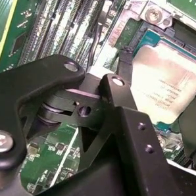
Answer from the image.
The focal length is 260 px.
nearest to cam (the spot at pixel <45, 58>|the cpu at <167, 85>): the spot at pixel <45, 58>
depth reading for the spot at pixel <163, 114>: 6.0 in
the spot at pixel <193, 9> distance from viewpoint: 5.1 in
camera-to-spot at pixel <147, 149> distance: 3.0 in
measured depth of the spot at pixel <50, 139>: 7.6 in
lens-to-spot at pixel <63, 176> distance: 8.3 in
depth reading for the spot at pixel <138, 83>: 5.7 in
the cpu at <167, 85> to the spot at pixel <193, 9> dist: 1.7 in
